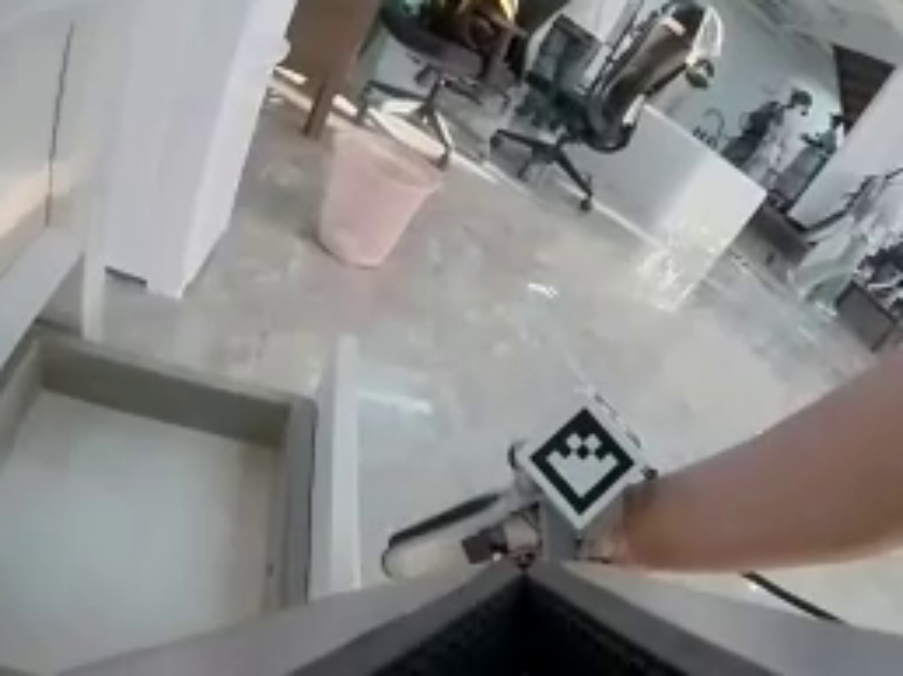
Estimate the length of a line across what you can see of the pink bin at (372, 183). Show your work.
Actual span: about 32.1 cm
Opposite edges: (337, 255), (393, 142)
Apparent span = sqrt((393 - 337)^2 + (255 - 142)^2) = 126 px
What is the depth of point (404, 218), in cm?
127.4
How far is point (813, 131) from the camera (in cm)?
593.7
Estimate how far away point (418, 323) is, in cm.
124.8
